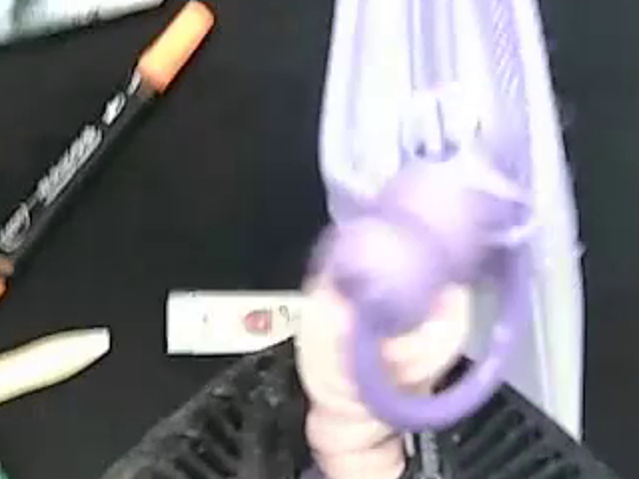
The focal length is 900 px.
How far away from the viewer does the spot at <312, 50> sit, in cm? Approximately 29.9 cm.
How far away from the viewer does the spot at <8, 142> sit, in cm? Approximately 28.1 cm.
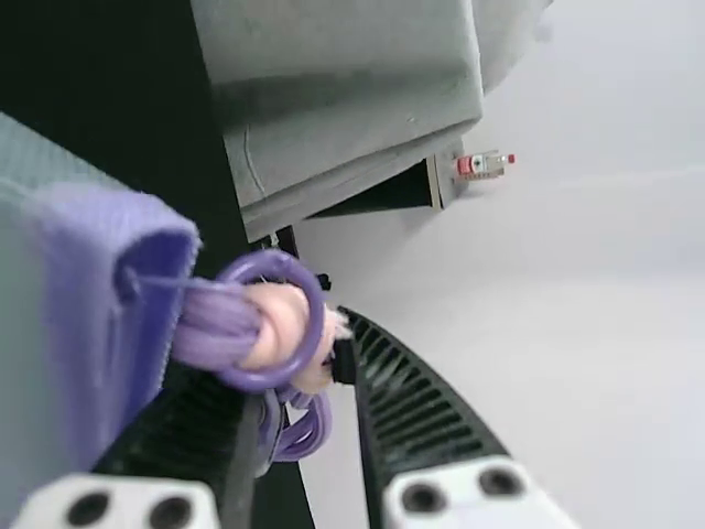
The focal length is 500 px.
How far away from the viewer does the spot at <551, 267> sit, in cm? Approximately 149.4 cm.
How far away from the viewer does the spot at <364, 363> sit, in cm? Approximately 11.3 cm.
